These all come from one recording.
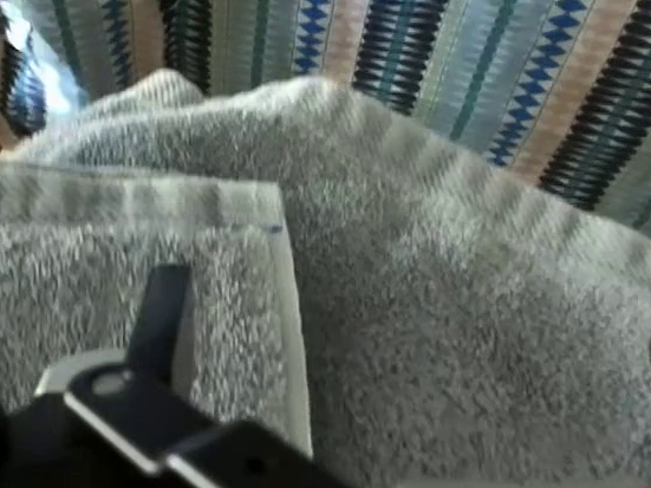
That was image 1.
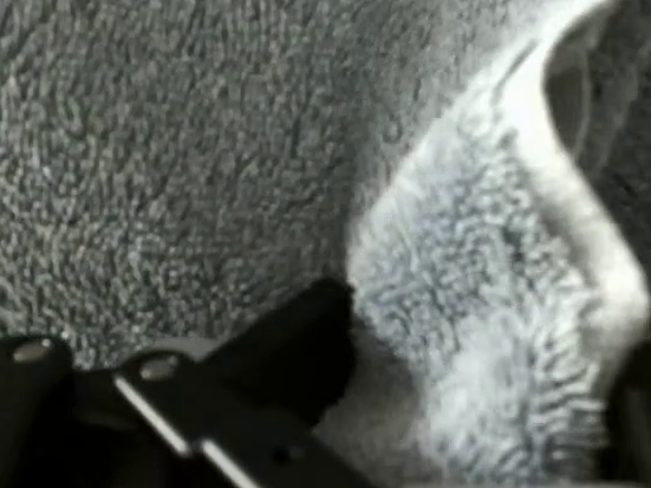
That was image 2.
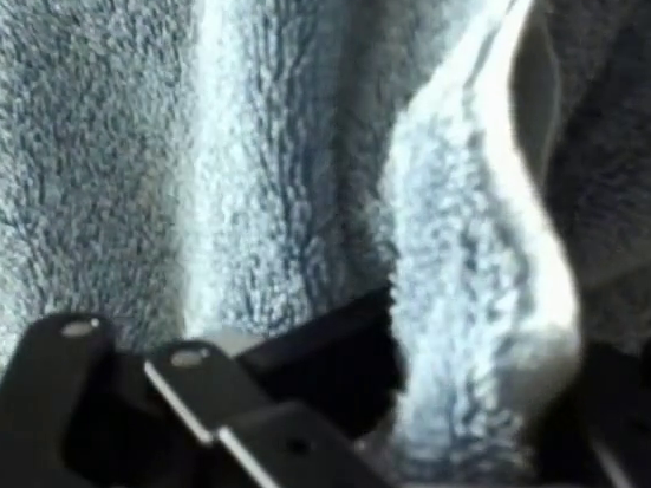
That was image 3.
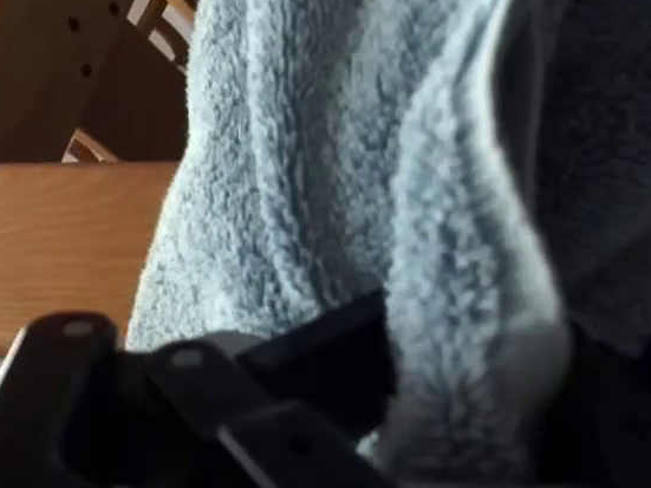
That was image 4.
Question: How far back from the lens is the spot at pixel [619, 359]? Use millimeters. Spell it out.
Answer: one hundred twenty-two millimetres

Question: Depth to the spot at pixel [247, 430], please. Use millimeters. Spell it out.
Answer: ninety-nine millimetres

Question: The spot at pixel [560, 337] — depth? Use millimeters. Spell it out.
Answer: one hundred fourteen millimetres

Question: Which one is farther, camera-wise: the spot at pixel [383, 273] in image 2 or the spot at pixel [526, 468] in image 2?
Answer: the spot at pixel [383, 273] in image 2

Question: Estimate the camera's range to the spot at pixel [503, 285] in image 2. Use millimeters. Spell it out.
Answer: one hundred thirty-five millimetres

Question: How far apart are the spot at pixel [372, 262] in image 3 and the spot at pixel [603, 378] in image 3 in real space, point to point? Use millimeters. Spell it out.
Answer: forty-nine millimetres

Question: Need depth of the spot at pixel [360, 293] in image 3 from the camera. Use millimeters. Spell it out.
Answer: one hundred fifty-two millimetres

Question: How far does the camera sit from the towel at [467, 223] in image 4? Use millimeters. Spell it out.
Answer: one hundred seventeen millimetres

